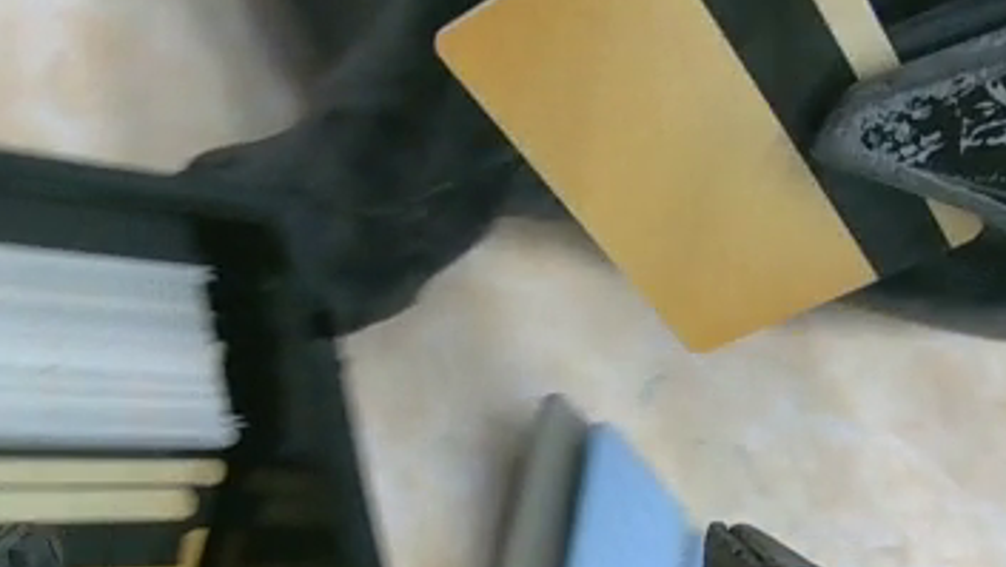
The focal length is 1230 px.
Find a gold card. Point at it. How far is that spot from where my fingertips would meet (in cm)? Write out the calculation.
Where the fingertips would meet: at (379, 558), depth ≈ 14.9 cm
Gold card: at (656, 64), depth ≈ 18.0 cm
Ahead = object depth - fingertip depth = 18.0 - 14.9 = 3.1 cm
Right of the fingertips ≈ 4.1 cm
Down from the fingertips ≈ -6.8 cm
Distance = √(ahead² + right² + down²) = √(3.1² + 4.1² + (-6.8)²) = 8.5 cm
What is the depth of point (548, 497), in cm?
37.3
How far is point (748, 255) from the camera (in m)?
0.206
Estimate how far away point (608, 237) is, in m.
0.205
